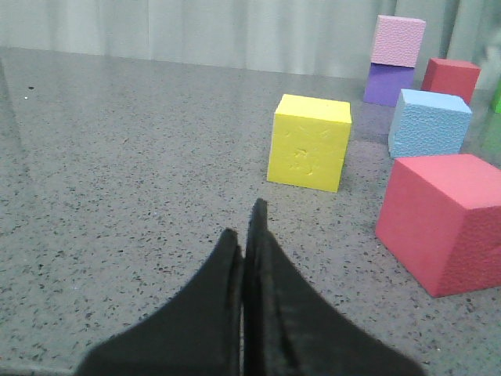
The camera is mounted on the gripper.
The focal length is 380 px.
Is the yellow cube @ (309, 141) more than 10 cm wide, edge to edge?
nope

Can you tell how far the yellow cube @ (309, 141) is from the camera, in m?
0.305 m

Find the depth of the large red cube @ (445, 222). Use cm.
20.7 cm

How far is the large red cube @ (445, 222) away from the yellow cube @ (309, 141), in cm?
12.5 cm

